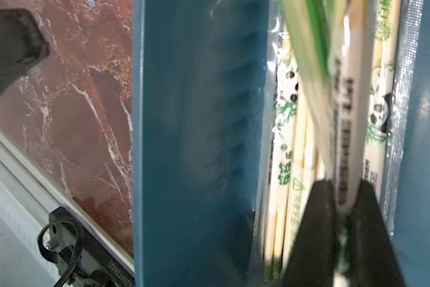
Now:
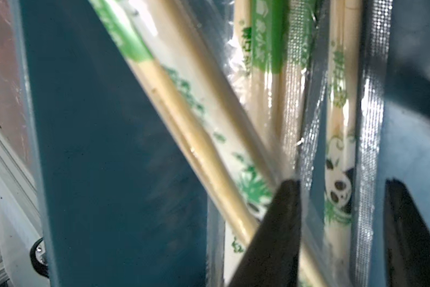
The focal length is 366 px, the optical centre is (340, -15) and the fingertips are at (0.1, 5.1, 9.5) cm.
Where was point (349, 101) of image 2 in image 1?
[390, 37]
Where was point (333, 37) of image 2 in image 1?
out of view
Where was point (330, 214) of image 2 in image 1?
[370, 134]
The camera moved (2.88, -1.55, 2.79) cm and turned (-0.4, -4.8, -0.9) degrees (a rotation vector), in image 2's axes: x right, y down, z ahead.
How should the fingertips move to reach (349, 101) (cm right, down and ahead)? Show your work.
Same point in image 1: (390, 37)
Lens distortion: small
Corrected for the turn = (390, 37) rotated by (0.4, 4.8, 0.9) degrees = (421, 36)
Parallax in x = 421 − 349 = 72 px
Pixels from centre = 421 − 340 = 81 px
Depth = (focal length × move right − pixels from centre × move ahead) / parallax = (366 × 2.88 − 81 × 2.79) / 72 = (1054.08 − 225.99) / 72 = 828.09 / 72 = 11.5 cm
Right of the camera ≈ 0.3 cm
Down from the camera ≈ 3.4 cm
Offset = (right, down, depth) − fingertips = (0.3, 3.4, 11.5) − (0.1, 5.1, 9.5) = (0.2, -1.7, 2.0) cm
Would the fingertips close on that exact spot? no
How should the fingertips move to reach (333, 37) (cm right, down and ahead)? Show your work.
Same point in image 1: out of view, so can't triangulate
Depth ≈ 10.9 cm
Right of the camera = (x − centre x) × depth / focal length = (333 − 340) × 10.9 / 366 = -0.2 cm
Down from the camera = (y − centre y) × depth / focal length = (37 − (-15)) × 10.9 / 366 = 1.5 cm
Offset = (right, down, depth) − fingertips = (-0.2, 1.5, 10.9) − (0.1, 5.1, 9.5) = (-0.3, -3.6, 1.4) cm
Would the fingertips close on that exact spot? no
